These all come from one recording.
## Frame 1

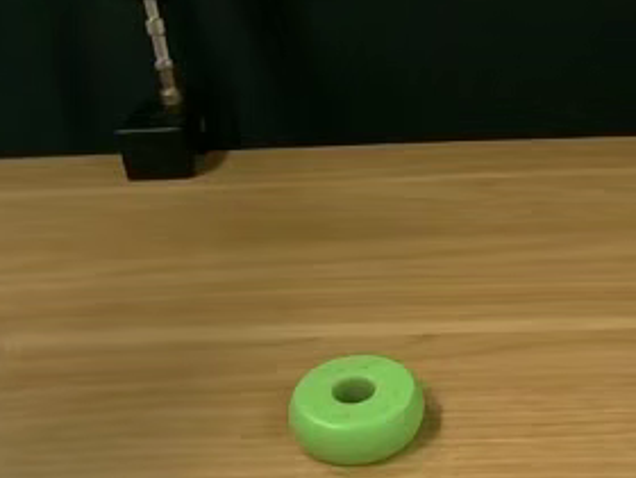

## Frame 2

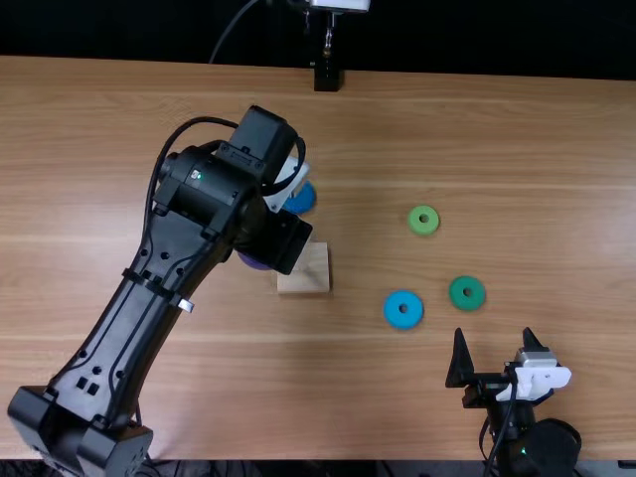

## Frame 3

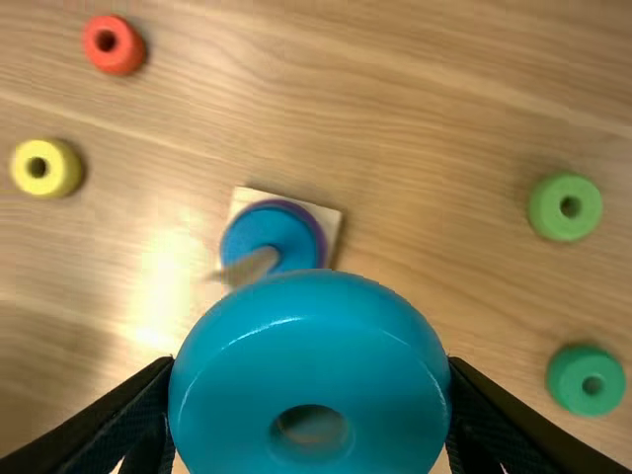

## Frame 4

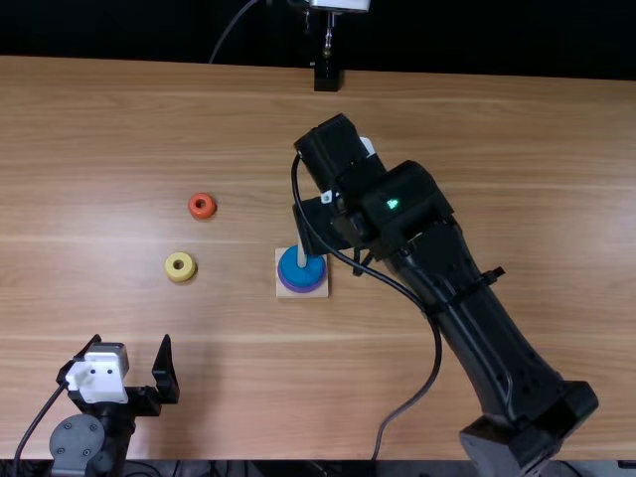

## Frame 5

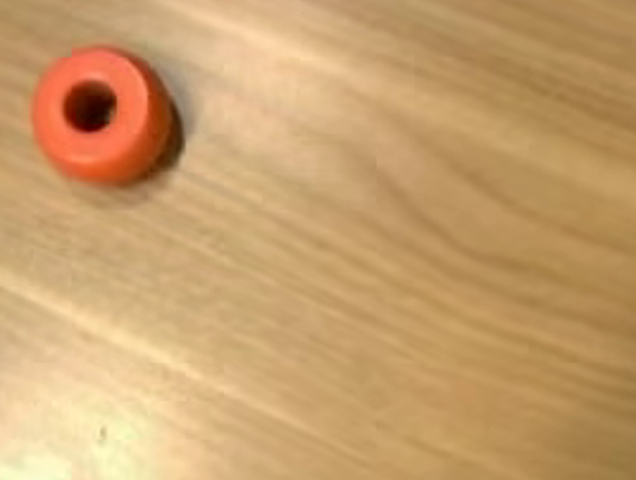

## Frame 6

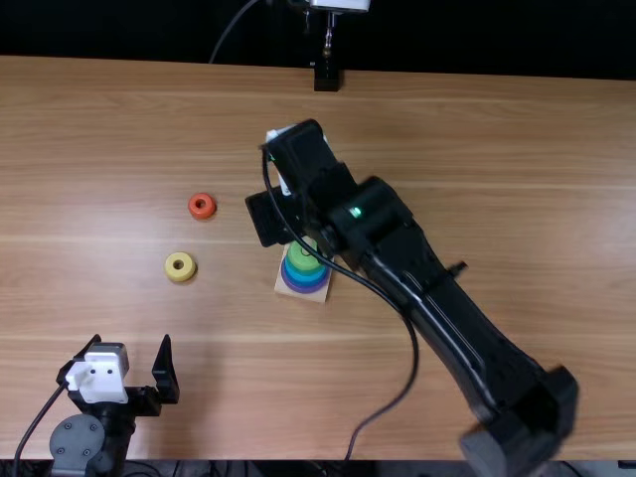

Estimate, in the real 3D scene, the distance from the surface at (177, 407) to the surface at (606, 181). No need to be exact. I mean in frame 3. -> A straight line from the surface at (177, 407) to the surface at (606, 181) would be 363 millimeters long.
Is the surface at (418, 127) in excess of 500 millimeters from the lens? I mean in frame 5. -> no
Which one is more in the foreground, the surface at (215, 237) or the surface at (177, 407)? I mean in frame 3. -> Checking the surface at (215, 237) against the surface at (177, 407), the one with less depth is the surface at (177, 407).
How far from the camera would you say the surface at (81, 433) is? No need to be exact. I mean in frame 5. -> The distance from the camera to the surface at (81, 433) is 293 millimeters.
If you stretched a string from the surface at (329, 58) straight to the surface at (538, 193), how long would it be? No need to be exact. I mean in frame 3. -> The surface at (538, 193) lies at a distance from the surface at (329, 58) of about 195 millimeters.
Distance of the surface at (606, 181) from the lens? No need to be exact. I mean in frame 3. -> The z-distance from the camera to the surface at (606, 181) is 308 millimeters.
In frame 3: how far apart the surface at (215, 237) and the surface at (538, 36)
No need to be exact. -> The segment joining the surface at (215, 237) and the surface at (538, 36) has a length of 305 millimeters.
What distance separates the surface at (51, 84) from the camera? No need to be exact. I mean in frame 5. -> The distance between the lens and the surface at (51, 84) is 297 millimeters.
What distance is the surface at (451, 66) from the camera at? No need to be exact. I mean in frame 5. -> The distance between the lens and the surface at (451, 66) is 305 millimeters.
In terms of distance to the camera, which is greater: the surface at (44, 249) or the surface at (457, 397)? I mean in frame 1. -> Of the surface at (44, 249) and the surface at (457, 397), the one sitting further away is the surface at (44, 249).
